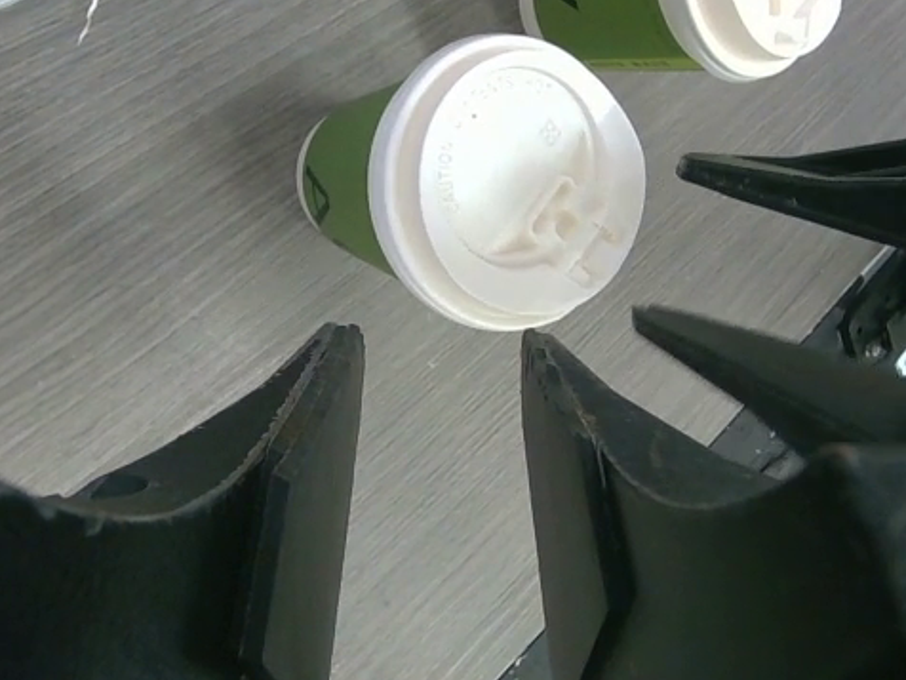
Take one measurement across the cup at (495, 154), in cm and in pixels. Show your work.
Physical size ≈ 8.3 cm
Endpoints: (407, 286), (564, 53)
Size in the image = sqrt((564 - 407)^2 + (286 - 53)^2) = 281 px
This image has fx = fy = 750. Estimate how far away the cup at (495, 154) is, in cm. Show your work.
Distance from the camera = focal length * physical size / size in the image = 750 * 8.3 / 281 = 22.2 cm
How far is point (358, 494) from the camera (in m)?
0.339
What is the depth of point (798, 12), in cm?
28.1
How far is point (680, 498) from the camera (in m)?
0.065
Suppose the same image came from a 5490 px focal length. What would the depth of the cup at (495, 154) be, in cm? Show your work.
Distance from the camera = focal length * physical size / size in the image = 5490 * 8.3 / 281 = 162.2 cm
